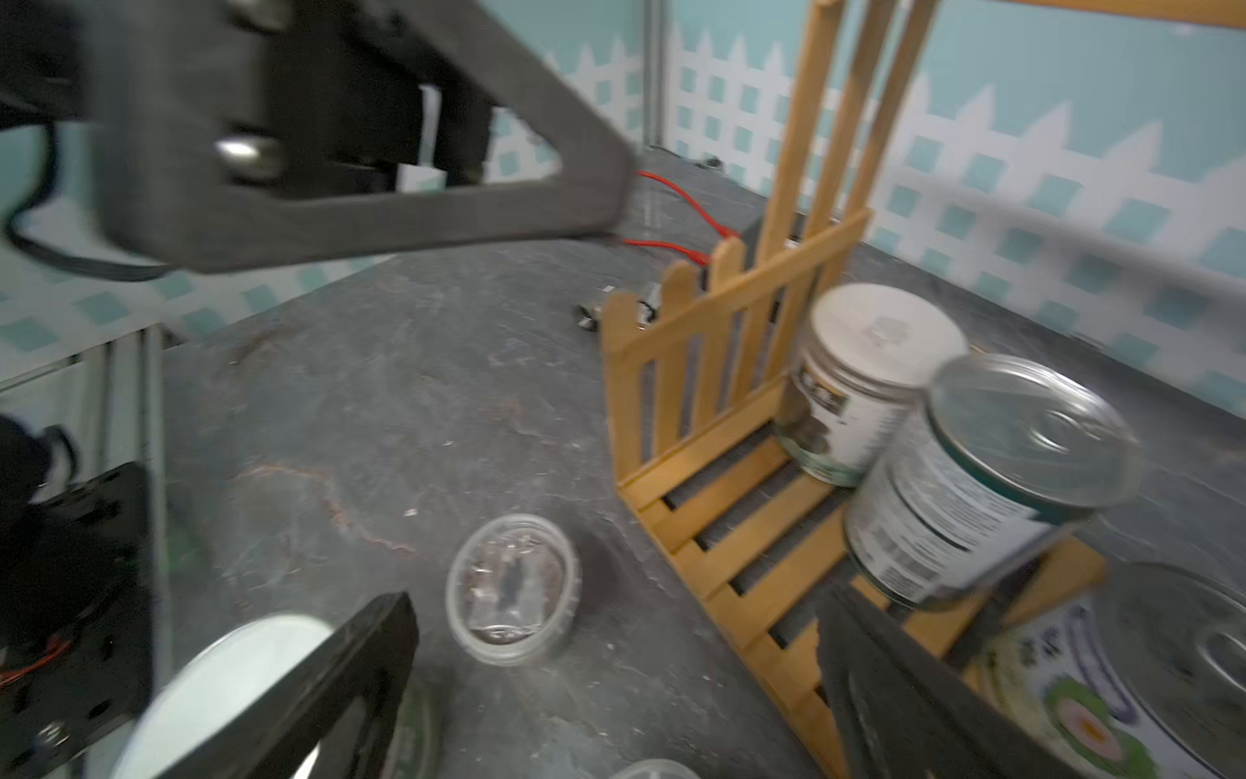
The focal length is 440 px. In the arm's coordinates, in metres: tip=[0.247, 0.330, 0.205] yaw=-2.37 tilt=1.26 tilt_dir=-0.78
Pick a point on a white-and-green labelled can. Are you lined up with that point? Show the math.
White-and-green labelled can: at (1014, 452)
Spot straight below the gripper: (630, 758)
Error right in the image ≈ 0.165 m
Error up in the image ≈ 0.079 m
Image right, in the arm's axes = (cos(yaw), sin(yaw)) = (cos(-2.37), sin(-2.37)) = (-0.717, -0.697)
Image up, in the arm's axes = (-sin(yaw), cos(yaw)) = (0.697, -0.717)
Move = error right · image right + error up · image up = 0.165 · (-0.717, -0.697) + 0.079 · (0.697, -0.717) = (-0.063, -0.172) m
Goal = tip + move = (0.247, 0.330) + (-0.063, -0.172) = (0.184, 0.158) m
Distance to move = √((-0.063)² + (-0.172)²) = 0.183 m
Lined up (within 0.02 m)? 0.183 ≥ 0.02, so no
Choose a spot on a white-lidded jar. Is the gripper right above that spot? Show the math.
White-lidded jar: at (876, 342)
Spot straight below the gripper: (630, 758)
Error right in the image ≈ 0.147 m
Error up in the image ≈ 0.163 m
Image right, in the arm's axes = (cos(yaw), sin(yaw)) = (cos(-2.37), sin(-2.37)) = (-0.717, -0.697)
Image up, in the arm's axes = (-sin(yaw), cos(yaw)) = (0.697, -0.717)
Move = error right · image right + error up · image up = 0.147 · (-0.717, -0.697) + 0.163 · (0.697, -0.717) = (0.008, -0.219) m
Goal = tip + move = (0.247, 0.330) + (0.008, -0.219) = (0.255, 0.111) m
Distance to move = √(0.008² + (-0.219)²) = 0.219 m
Lined up (within 0.02 m)? 0.219 ≥ 0.02, so no
